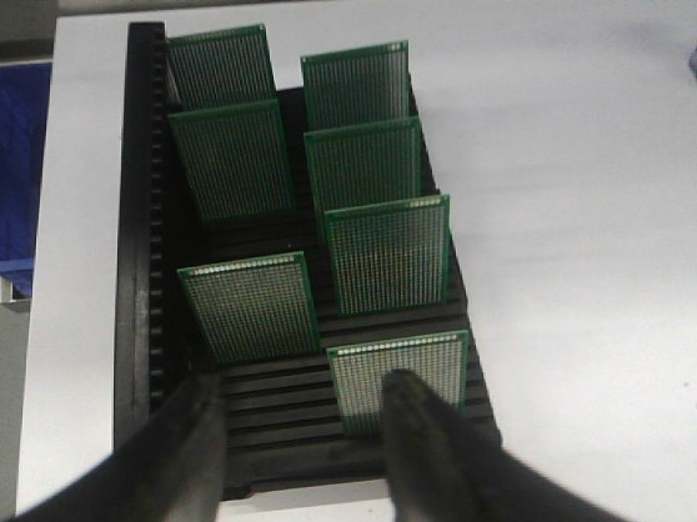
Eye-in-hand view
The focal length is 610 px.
Let me know the depth of the green perforated circuit board near (390, 249). approx. 12 inches
How about the green perforated circuit board near (390, 249), does it exceed 6 inches across? Yes or no? no
